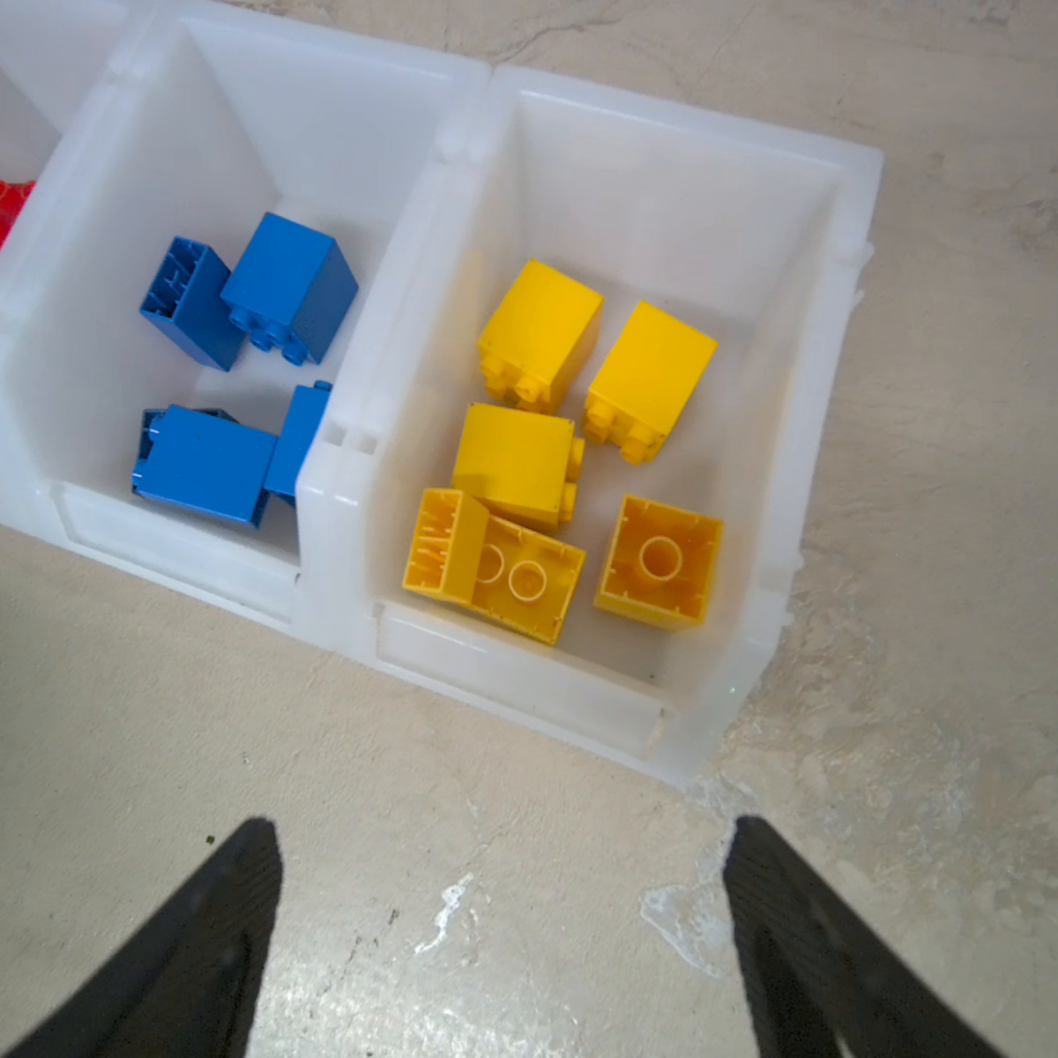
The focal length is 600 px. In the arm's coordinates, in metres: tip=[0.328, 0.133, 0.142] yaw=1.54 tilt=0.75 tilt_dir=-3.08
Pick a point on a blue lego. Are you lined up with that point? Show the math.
Blue lego: pixel (181, 306)
Where the gripper would land if it went straight down: (528, 773)
Gap right in the picture ~ -0.122 m
Gap up in the picture ~ 0.153 m
Picture right, in the arm's axes = (cos(yaw), sin(yaw)) = (cos(1.54), sin(1.54)) = (0.031, 1.000)
Picture up, in the arm's axes = (-sin(yaw), cos(yaw)) = (-1.000, 0.031)
Move = gap right * picture right + gap up * picture up = -0.122 * (0.031, 1.000) + 0.153 * (-1.000, 0.031) = (-0.157, -0.117) m
Goal = tip + move = (0.328, 0.133) + (-0.157, -0.117) = (0.171, 0.016) m
Length of the move = sqrt((-0.157)**2 + (-0.117)**2) = 0.196 m
Lined up (within 0.02 m)? 0.196 >= 0.02, so no
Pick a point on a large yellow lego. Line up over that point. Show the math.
Large yellow lego: pixel (522, 453)
Where the gripper would land if it went straight down: (528, 773)
Gap right in the picture ~ 0.001 m
Gap up in the picture ~ 0.100 m
Picture right, in the arm's axes = (cos(yaw), sin(yaw)) = (cos(1.54), sin(1.54)) = (0.031, 1.000)
Picture up, in the arm's axes = (-sin(yaw), cos(yaw)) = (-1.000, 0.031)
Move = gap right * picture right + gap up * picture up = 0.001 * (0.031, 1.000) + 0.100 * (-1.000, 0.031) = (-0.100, 0.004) m
Goal = tip + move = (0.328, 0.133) + (-0.100, 0.004) = (0.228, 0.137) m
Length of the move = sqrt((-0.100)**2 + 0.004**2) = 0.100 m
Lined up before the move (within 0.02 m)? 0.100 >= 0.02, so no
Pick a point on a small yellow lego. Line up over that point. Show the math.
Small yellow lego: pixel (657, 575)
Where the gripper would land if it went straight down: (528, 773)
Gap right in the picture ~ 0.044 m
Gap up in the picture ~ 0.059 m
Picture right, in the arm's axes = (cos(yaw), sin(yaw)) = (cos(1.54), sin(1.54)) = (0.031, 1.000)
Picture up, in the arm's axes = (-sin(yaw), cos(yaw)) = (-1.000, 0.031)
Move = gap right * picture right + gap up * picture up = 0.044 * (0.031, 1.000) + 0.059 * (-1.000, 0.031) = (-0.058, 0.046) m
Goal = tip + move = (0.328, 0.133) + (-0.058, 0.046) = (0.270, 0.179) m
Length of the move = sqrt((-0.058)**2 + 0.046**2) = 0.074 m
Lined up before the move (within 0.02 m)? 0.074 >= 0.02, so no
